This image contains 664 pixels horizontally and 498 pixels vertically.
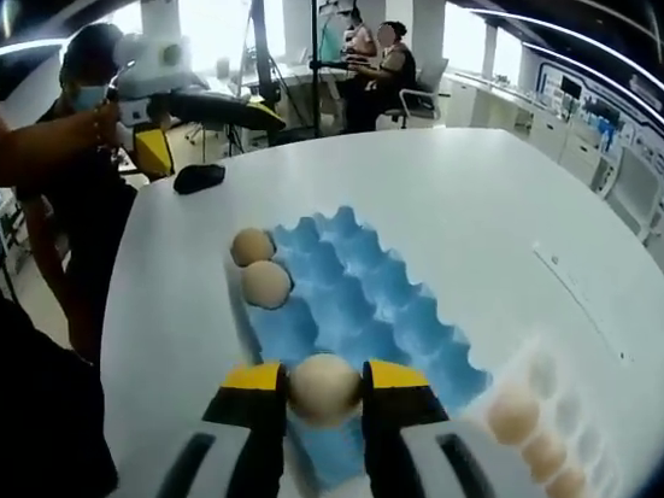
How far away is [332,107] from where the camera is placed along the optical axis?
1.888 m

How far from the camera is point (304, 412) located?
92mm

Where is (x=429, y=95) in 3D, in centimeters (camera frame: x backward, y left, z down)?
(-164.9, -78.9, -121.8)

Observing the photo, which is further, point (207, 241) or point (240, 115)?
point (207, 241)

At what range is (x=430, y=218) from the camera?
0.332 metres

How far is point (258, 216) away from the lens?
33.4cm

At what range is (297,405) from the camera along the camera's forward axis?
0.093 meters

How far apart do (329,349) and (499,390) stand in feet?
0.451

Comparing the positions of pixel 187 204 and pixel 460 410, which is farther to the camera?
pixel 187 204

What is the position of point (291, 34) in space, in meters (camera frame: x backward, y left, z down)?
(-2.969, 0.637, -3.475)

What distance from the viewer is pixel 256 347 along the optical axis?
20.4cm

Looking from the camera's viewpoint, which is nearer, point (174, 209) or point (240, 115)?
point (240, 115)

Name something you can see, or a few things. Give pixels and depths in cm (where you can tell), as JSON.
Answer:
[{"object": "white tray", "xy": [544, 375]}, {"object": "tan egg", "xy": [323, 388], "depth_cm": 9.4}, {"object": "blue egg tray", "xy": [371, 297], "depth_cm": 20.7}]

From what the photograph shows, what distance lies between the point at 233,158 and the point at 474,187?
0.476 meters

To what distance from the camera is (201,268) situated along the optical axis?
0.877ft

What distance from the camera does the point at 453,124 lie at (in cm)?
266.8

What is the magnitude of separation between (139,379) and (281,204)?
28.9 cm

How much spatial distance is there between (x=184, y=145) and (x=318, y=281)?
3177 mm
